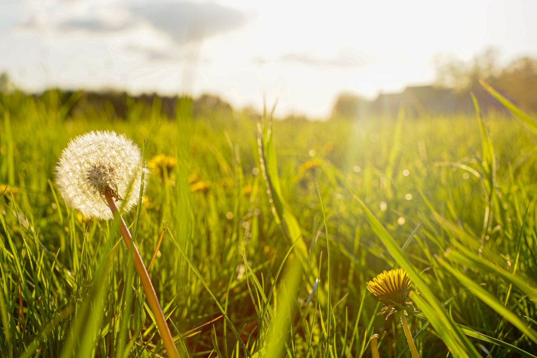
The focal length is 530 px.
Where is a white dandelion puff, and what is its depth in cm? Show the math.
Position in the image: (100, 172)
Edges: (60, 189), (140, 155)
Size in pixels = √((140 - 60)² + (189 - 155)²) = 87 px
Actual size ≈ 5.0 cm
Distance from the camera = focal length × actual size / size in pixels = 530 × 5.0 / 87 = 30.5 cm
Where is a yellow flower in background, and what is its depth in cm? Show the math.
Position in the image: (391, 288)
Edges: (384, 270), (399, 309)
Size in pixels = √((399 - 384)² + (309 - 270)²) = 42 px
Actual size ≈ 2.3 cm
Distance from the camera = focal length × actual size / size in pixels = 530 × 2.3 / 42 = 29.0 cm
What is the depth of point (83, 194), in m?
0.300
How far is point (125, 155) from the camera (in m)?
0.312
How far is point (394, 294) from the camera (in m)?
0.295
